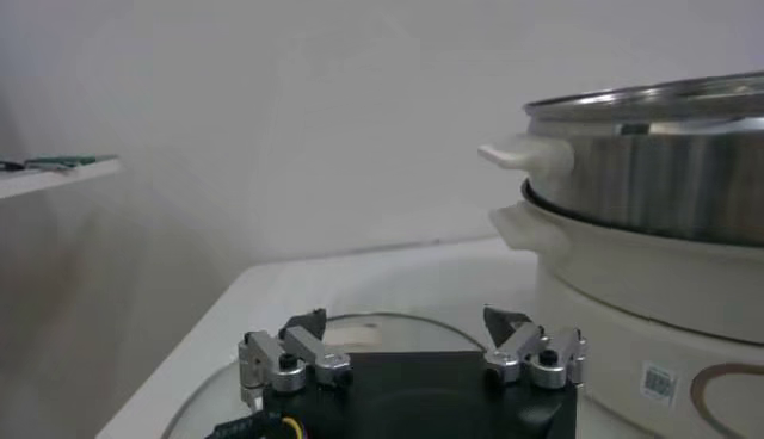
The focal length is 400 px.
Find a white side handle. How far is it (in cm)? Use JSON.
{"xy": [540, 155], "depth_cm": 26.4}
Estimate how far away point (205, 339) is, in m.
0.49
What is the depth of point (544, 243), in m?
0.28
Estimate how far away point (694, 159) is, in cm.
20.1
